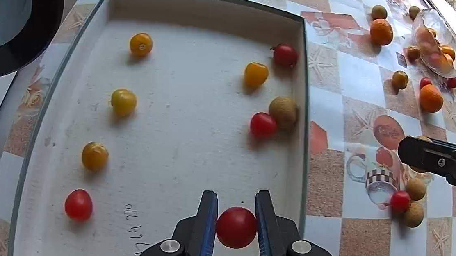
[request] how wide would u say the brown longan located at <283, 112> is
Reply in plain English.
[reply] The estimated width of the brown longan located at <283, 112> is 2.2cm.
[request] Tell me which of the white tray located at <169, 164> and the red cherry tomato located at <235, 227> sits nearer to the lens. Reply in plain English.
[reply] In this photo, of the white tray located at <169, 164> and the red cherry tomato located at <235, 227>, the one closer to the camera is the red cherry tomato.
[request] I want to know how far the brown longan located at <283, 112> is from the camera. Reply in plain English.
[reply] The camera is separated from the brown longan located at <283, 112> by 20.2cm.
